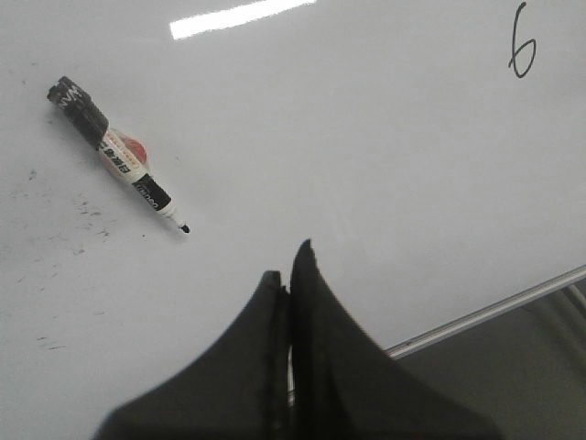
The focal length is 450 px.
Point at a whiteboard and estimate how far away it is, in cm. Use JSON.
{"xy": [373, 130], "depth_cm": 39.6}
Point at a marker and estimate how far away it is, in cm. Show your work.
Position in the image: (123, 155)
Edges: (54, 86), (176, 208)
Span in pixels = √((176 - 54)² + (208 - 86)²) = 173 px
Real span ≈ 11.5 cm
Distance = focal length · real span / span in pixels = 450 · 11.5 / 173 = 29.9 cm
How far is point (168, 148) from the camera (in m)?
0.349
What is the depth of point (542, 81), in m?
0.428
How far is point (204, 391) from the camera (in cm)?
6.4
